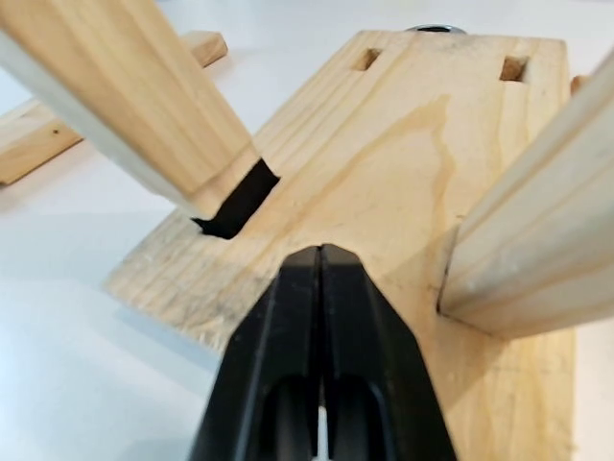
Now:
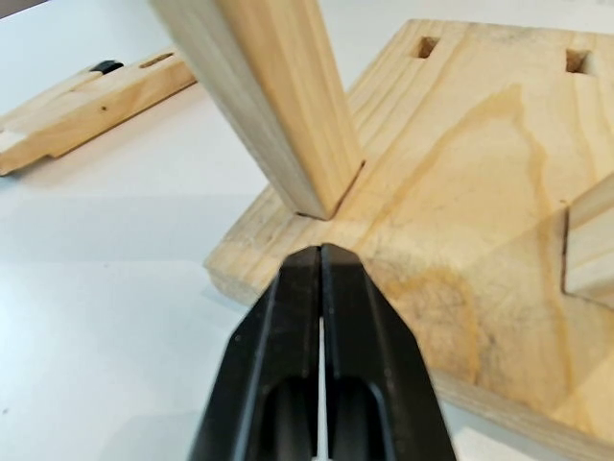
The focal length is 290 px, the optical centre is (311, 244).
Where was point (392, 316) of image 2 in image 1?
on the gripper
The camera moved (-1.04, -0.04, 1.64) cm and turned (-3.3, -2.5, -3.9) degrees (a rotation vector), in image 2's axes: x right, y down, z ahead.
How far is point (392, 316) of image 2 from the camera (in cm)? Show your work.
Same point in image 1: it moves with the camera, so can't triangulate
Depth by eye ≈ 6.5 cm
